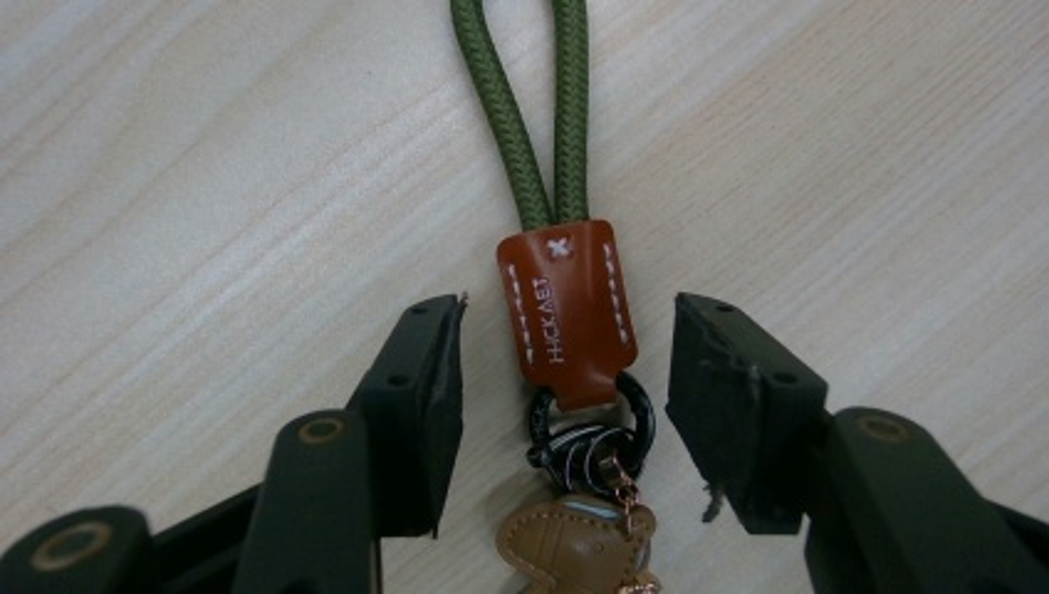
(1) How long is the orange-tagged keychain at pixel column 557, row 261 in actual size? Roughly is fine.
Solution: Roughly 4 cm at its longest.
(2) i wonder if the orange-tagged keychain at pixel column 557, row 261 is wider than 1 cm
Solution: Yes.
